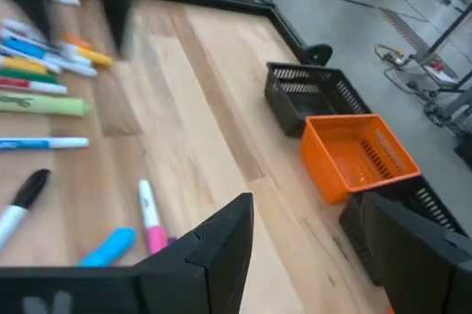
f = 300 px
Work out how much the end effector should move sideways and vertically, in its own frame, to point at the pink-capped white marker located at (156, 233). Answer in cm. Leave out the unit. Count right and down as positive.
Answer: [-12.0, 10.3]
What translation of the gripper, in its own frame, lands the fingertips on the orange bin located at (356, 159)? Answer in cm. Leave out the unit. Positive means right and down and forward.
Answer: [10.8, 11.7, 32.9]
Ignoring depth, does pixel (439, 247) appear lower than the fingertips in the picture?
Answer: yes
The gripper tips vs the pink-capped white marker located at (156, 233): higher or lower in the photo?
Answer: higher
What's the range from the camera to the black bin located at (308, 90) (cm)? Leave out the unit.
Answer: 51.3
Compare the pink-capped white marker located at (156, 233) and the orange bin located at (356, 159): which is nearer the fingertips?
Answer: pink-capped white marker
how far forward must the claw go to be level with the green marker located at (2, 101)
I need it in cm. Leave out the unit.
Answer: 17.5
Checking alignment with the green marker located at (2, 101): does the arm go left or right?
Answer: left
